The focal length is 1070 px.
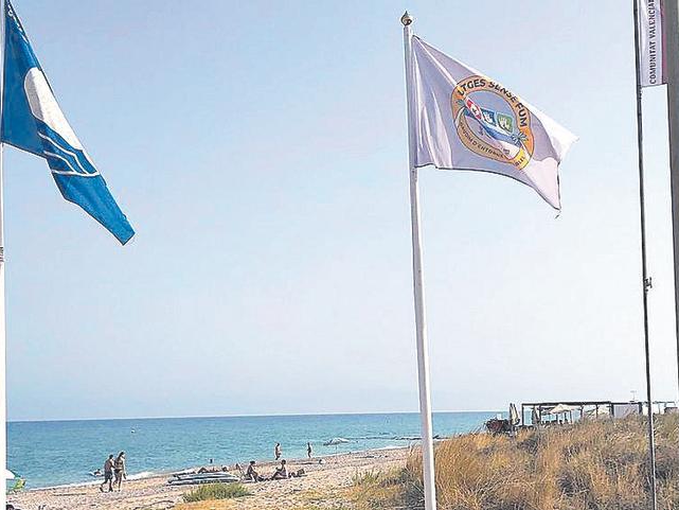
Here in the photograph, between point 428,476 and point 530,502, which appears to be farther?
point 530,502

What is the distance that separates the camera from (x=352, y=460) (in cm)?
5140

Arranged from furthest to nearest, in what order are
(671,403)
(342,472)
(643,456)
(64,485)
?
(64,485) > (342,472) > (671,403) > (643,456)

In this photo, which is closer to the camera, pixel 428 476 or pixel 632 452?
pixel 428 476

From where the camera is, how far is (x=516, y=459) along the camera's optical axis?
58.8ft

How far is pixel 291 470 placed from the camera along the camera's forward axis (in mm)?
44474

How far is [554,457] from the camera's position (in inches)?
672

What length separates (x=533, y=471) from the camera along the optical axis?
16.5 metres

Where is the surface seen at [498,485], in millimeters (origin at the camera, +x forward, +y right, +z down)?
(15557, 2308, 3339)

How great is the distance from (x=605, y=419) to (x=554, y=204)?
14577mm

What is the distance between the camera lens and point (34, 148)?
7748 mm

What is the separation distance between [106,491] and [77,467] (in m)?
37.9

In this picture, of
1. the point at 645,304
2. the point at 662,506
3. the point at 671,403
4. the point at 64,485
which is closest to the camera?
the point at 645,304

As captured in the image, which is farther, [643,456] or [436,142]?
[643,456]

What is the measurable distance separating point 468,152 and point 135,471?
214 ft

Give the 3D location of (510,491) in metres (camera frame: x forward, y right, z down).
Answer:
(15.16, 2.41, 3.34)

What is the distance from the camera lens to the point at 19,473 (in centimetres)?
7118

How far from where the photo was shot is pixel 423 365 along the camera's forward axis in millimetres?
9709

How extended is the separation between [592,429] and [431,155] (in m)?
11.9

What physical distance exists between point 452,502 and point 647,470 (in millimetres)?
2745

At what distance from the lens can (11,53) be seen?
794 cm

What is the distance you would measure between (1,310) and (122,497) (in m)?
28.4

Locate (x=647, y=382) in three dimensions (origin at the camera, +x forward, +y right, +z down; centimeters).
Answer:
(874, 252, 104)
